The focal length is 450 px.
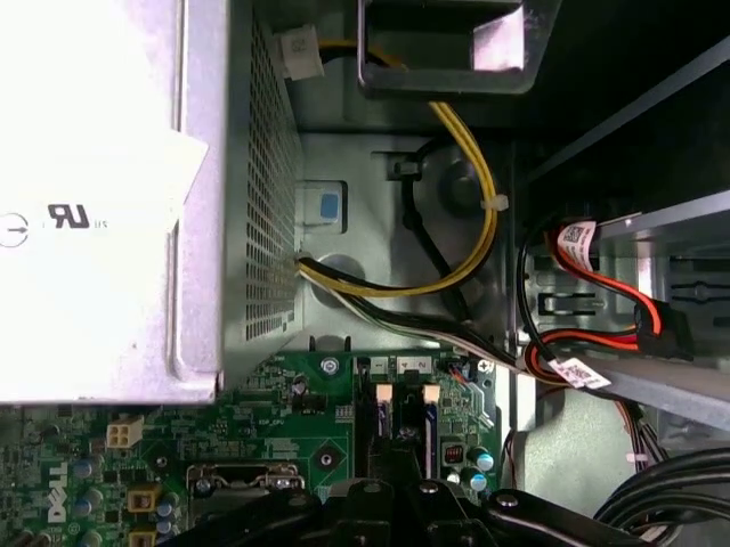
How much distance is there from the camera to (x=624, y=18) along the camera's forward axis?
0.399 ft

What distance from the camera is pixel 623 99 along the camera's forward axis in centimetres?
17.5

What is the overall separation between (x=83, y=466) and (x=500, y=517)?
190mm

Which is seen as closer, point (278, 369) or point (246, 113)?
point (246, 113)

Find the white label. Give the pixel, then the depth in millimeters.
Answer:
(81,218), 70 millimeters

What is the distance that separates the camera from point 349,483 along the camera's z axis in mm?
109

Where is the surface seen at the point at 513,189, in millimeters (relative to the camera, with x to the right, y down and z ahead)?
(76, -45, 227)

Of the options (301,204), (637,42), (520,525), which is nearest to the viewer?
(520,525)

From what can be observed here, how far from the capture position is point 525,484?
8.95 inches

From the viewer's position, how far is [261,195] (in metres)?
0.109

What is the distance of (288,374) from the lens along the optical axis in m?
0.211

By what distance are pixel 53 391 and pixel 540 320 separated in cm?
20.5

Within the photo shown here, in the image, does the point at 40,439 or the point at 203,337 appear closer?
the point at 203,337

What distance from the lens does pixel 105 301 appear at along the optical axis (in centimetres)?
7.0

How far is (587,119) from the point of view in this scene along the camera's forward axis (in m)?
0.198

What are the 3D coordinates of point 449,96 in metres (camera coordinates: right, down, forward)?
(0.015, -0.031, 0.077)

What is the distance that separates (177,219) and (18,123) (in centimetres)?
2.9
